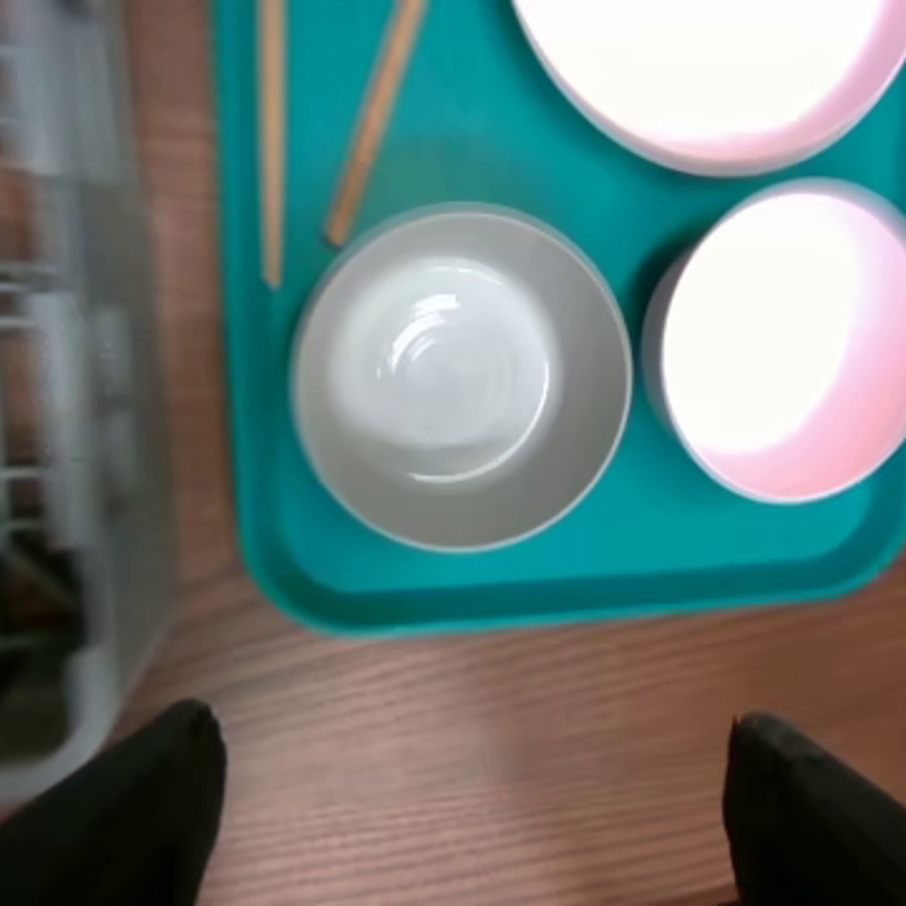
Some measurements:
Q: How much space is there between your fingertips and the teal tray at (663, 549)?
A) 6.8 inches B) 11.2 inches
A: B) 11.2 inches
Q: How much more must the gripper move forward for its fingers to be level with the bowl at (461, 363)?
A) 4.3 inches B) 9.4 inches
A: B) 9.4 inches
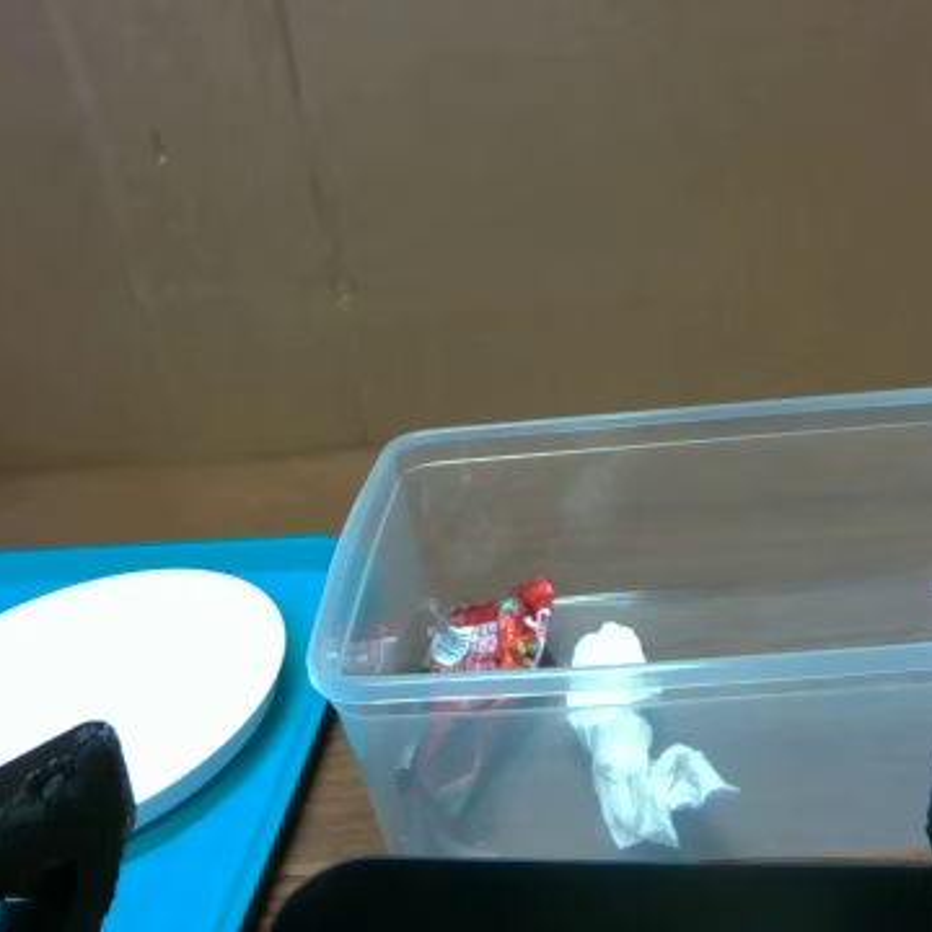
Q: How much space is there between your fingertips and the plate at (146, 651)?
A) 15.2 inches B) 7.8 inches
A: A) 15.2 inches
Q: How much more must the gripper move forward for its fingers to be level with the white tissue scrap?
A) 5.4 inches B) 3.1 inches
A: A) 5.4 inches
